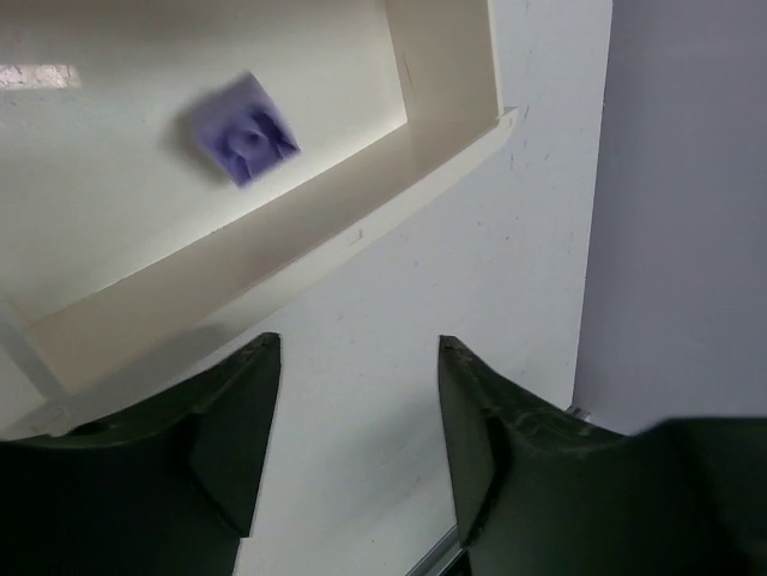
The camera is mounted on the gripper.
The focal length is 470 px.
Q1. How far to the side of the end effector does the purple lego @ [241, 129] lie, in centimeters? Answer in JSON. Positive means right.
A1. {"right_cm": -5.4}

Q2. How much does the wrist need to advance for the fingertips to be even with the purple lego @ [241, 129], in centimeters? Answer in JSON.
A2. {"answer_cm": 10.6}

